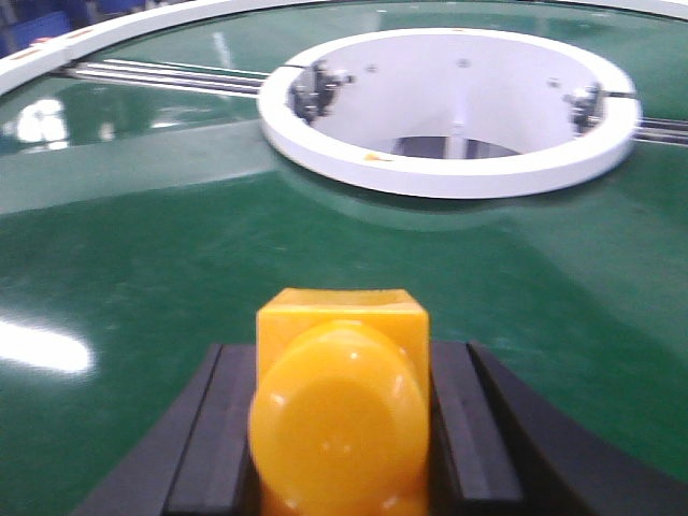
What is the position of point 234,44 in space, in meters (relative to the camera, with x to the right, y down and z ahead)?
(-0.251, -0.450, 1.215)

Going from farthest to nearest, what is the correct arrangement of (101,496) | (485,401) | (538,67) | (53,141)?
(538,67), (53,141), (485,401), (101,496)

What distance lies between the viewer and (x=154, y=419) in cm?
39.7

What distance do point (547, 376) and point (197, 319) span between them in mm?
308

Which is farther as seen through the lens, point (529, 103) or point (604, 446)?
point (529, 103)

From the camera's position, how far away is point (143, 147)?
0.79 m

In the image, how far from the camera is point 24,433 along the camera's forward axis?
398 millimetres

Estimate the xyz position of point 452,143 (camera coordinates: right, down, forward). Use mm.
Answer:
(250, -229, 1240)

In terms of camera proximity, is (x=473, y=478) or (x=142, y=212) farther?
(x=142, y=212)

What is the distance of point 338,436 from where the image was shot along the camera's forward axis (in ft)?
0.29

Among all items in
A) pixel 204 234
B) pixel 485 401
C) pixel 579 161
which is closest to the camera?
pixel 485 401

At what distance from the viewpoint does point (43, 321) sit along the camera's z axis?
495 mm

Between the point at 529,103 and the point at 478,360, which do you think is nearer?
the point at 478,360

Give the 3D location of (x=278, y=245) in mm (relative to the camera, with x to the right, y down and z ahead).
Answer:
(-73, 5, 582)

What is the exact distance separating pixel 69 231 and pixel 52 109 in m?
0.42

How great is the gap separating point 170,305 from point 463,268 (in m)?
0.29

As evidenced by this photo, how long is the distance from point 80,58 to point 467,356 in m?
1.25

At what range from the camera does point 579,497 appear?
0.07 metres

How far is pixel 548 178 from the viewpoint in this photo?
25.22 inches

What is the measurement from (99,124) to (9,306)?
1.434ft

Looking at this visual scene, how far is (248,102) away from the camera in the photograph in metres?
0.93

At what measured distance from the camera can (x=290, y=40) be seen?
124.0cm

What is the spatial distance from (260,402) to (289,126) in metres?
0.68
